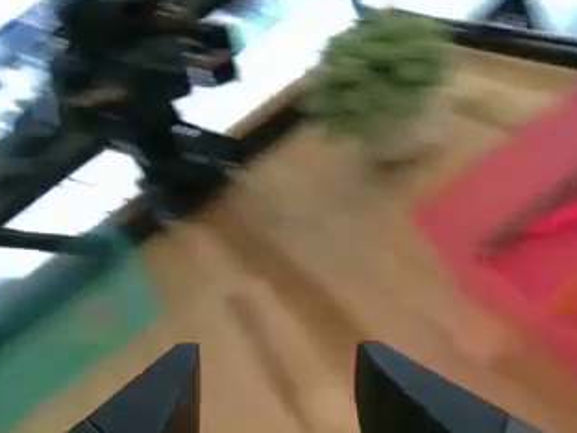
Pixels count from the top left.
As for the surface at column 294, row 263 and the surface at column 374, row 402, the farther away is the surface at column 294, row 263.
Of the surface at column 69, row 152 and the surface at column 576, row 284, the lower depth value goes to the surface at column 576, row 284.
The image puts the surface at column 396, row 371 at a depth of 9.2 centimeters.
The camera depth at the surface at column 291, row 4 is 313.8 centimeters.
